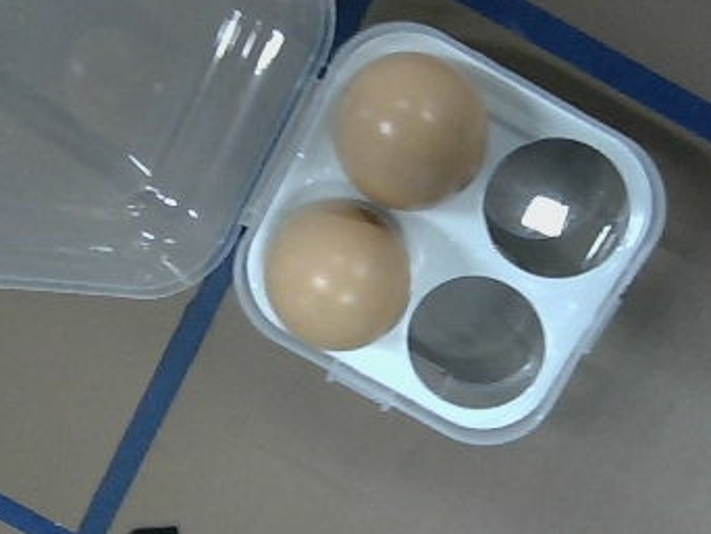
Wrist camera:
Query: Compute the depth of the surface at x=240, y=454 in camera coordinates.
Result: The surface at x=240, y=454 sits about 334 millimeters away.
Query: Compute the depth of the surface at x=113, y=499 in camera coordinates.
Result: The surface at x=113, y=499 sits about 344 millimeters away.
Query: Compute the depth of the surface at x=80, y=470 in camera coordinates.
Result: The surface at x=80, y=470 sits about 343 millimeters away.
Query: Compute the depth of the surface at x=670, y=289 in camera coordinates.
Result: The surface at x=670, y=289 sits about 300 millimeters away.
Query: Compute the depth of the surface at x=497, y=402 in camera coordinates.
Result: The surface at x=497, y=402 sits about 287 millimeters away.
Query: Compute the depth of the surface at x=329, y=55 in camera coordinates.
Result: The surface at x=329, y=55 sits about 293 millimeters away.
